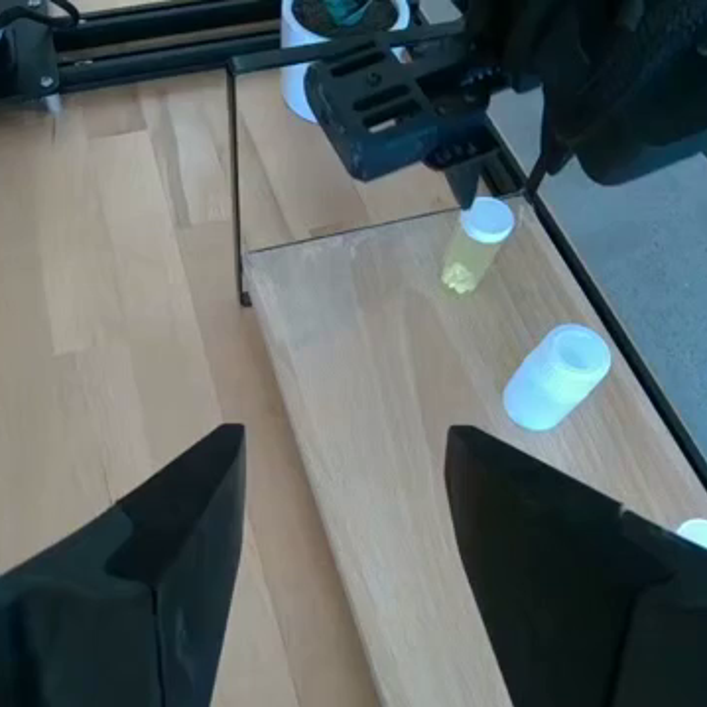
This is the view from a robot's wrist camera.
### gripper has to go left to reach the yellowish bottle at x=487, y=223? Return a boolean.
False

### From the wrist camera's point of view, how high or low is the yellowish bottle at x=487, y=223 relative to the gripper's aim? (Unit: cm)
Up by 0.1 cm.

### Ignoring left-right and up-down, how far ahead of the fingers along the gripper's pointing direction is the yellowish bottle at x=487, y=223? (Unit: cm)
24.3 cm.

